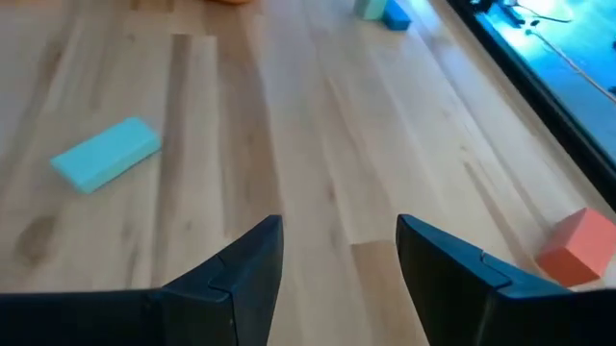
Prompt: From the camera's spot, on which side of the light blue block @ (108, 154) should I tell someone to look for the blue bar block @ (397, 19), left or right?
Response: right

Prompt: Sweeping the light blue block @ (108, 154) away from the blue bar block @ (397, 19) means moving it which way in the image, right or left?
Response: left

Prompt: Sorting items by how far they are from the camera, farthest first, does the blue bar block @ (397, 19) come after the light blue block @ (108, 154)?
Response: no

